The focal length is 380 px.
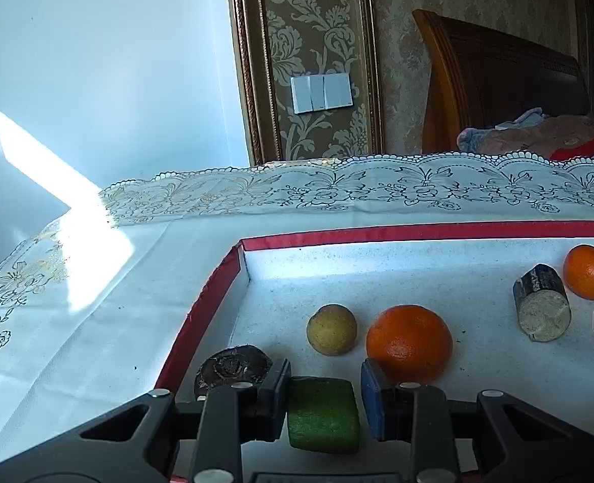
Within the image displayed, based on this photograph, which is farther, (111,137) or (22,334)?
(111,137)

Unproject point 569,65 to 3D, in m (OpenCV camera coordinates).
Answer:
(1.633, -1.141, 1.707)

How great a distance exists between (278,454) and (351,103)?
0.931 meters

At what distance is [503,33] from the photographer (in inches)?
50.24

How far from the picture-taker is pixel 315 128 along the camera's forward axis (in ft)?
2.993

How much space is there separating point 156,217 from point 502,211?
40.6cm

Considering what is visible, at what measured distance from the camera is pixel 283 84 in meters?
0.825

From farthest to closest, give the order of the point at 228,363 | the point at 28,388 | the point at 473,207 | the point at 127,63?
the point at 127,63, the point at 473,207, the point at 28,388, the point at 228,363

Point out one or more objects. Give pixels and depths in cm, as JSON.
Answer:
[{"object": "wooden bed headboard", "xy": [497, 86], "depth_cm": 119.8}, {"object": "small yellowish fruit", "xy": [333, 330], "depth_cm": 19.5}, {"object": "red-rimmed white tray", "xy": [421, 232], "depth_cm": 26.9}, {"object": "orange", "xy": [409, 342], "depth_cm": 16.6}]

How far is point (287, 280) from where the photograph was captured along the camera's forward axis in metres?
0.284

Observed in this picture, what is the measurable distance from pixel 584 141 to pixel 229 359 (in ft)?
5.078

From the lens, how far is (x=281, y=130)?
2.823 feet

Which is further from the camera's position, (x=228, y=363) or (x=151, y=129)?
(x=151, y=129)

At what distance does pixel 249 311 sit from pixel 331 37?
32.50 inches

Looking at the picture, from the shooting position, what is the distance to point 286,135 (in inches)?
34.31

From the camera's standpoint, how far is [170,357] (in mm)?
175

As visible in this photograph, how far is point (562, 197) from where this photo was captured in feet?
1.258

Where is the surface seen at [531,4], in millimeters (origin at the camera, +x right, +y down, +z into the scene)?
(1192, -1301, 1434)
